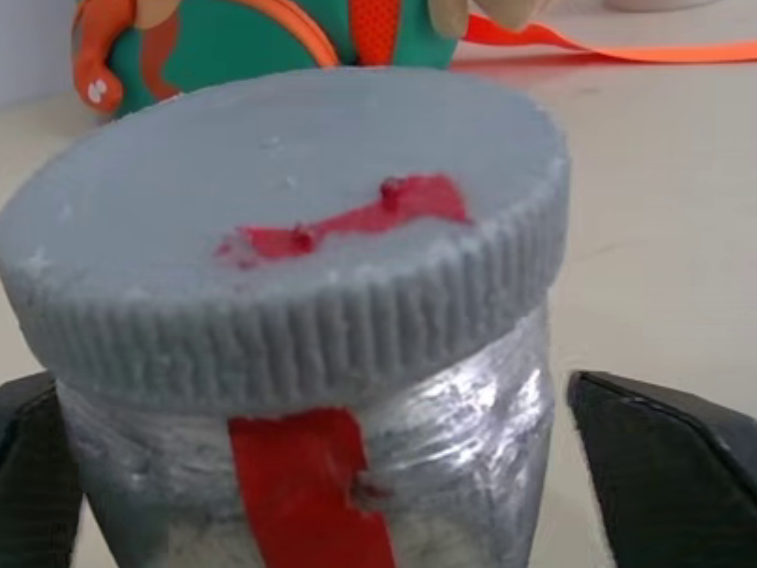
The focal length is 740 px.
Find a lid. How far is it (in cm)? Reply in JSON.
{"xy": [220, 257], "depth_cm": 5.7}
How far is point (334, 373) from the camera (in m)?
0.05
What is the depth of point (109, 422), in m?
0.06
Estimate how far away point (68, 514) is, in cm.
8.2
